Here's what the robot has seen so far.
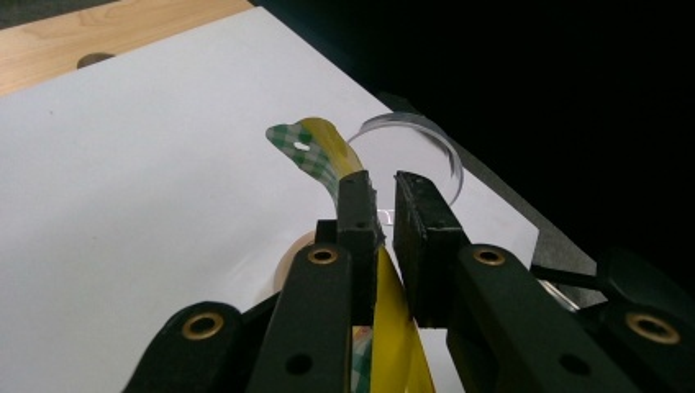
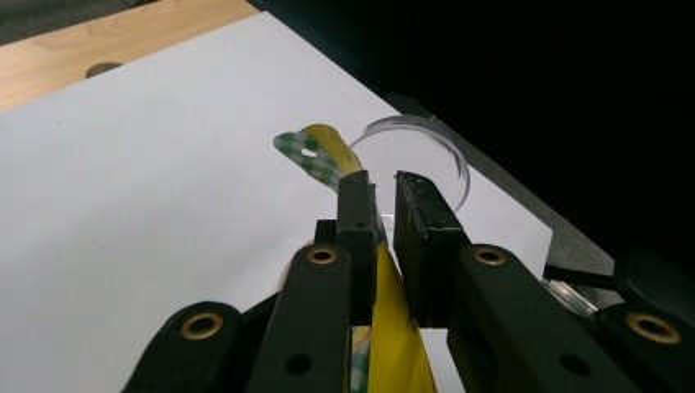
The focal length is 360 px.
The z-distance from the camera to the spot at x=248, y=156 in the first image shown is 36.1 centimeters.
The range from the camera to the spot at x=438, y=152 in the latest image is 19.9 centimeters.
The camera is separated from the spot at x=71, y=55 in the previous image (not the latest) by 36.4 centimeters.
